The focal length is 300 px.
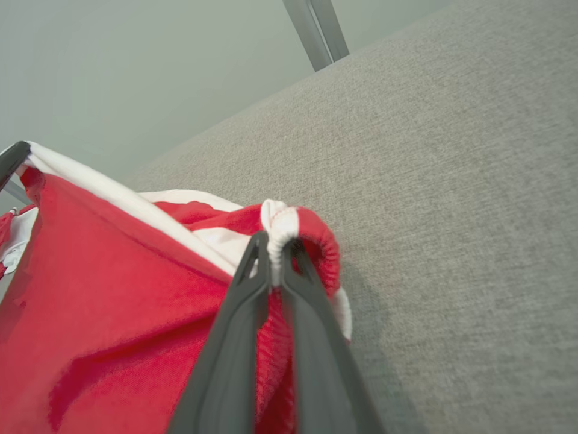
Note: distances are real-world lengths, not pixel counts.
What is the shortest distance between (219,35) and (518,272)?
615 mm

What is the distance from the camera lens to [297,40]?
1.833 ft

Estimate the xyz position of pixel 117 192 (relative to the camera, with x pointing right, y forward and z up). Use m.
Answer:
(-0.107, 0.177, 0.015)

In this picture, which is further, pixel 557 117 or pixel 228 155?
pixel 228 155

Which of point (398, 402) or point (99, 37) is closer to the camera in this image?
point (398, 402)

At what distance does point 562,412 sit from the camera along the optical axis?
0.269ft

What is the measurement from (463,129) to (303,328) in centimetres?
14.1

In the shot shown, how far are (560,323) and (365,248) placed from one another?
68 mm

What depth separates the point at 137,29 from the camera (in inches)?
21.42

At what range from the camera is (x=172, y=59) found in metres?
0.585

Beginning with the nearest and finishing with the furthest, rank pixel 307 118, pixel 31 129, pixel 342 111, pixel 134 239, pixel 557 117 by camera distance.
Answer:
pixel 557 117
pixel 134 239
pixel 342 111
pixel 307 118
pixel 31 129

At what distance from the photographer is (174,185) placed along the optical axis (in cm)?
28.1

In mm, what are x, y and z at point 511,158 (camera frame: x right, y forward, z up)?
(96, 134, 25)

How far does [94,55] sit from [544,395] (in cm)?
79.1

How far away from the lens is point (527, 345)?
0.094 metres

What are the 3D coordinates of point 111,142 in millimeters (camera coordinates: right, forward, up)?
(-467, 738, 196)

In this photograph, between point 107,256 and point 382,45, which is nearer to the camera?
point 107,256

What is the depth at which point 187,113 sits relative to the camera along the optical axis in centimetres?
67.2

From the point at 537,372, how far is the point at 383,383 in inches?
1.74

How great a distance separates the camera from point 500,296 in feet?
0.343

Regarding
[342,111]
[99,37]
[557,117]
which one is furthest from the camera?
[99,37]

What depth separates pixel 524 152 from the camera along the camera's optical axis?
0.133m

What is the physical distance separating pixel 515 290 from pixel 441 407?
4.6 centimetres
